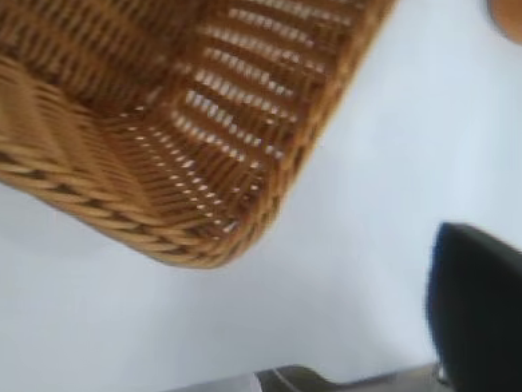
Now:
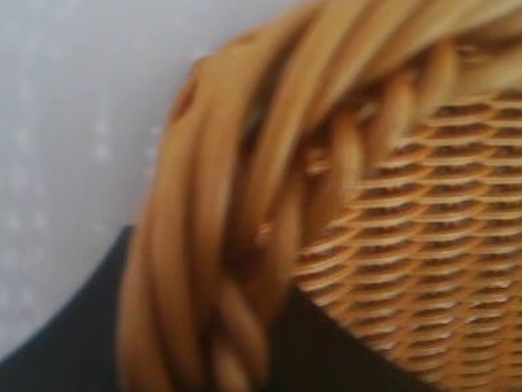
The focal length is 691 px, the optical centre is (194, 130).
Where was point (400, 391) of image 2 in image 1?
on the gripper
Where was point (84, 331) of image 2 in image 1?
on the gripper
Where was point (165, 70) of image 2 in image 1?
out of view
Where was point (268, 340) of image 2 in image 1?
on the gripper
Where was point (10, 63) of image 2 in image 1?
out of view
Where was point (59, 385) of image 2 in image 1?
on the gripper
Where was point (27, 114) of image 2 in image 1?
out of view
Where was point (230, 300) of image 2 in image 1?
on the gripper
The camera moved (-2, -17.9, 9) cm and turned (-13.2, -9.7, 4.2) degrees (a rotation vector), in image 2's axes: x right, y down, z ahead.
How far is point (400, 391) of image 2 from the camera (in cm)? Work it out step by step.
Match in image 1: it moves with the camera, so can't triangulate
Depth by eye ~ 6.7 cm
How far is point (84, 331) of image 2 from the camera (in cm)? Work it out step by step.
Match in image 1: it moves with the camera, so can't triangulate
Depth by eye ~ 8.3 cm
